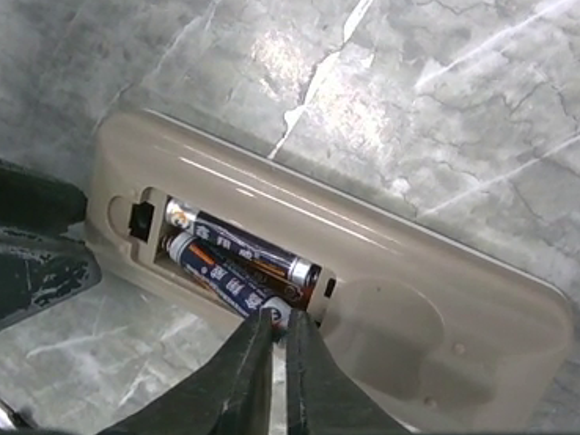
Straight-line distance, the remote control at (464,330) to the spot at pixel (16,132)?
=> Roughly 15.4 centimetres in a straight line.
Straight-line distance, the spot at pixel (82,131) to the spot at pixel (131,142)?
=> Roughly 3.9 centimetres in a straight line.
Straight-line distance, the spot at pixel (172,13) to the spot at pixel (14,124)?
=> Roughly 7.1 centimetres in a straight line.
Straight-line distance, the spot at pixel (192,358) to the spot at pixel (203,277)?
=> Roughly 5.0 centimetres in a straight line.
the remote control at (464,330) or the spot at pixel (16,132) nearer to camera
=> The remote control at (464,330) is the nearer one.
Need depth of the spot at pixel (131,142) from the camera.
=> It's 16.4 centimetres away.
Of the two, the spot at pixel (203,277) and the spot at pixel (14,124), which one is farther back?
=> I'd go with the spot at pixel (14,124).
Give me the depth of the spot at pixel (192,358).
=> It's about 20.2 centimetres away.
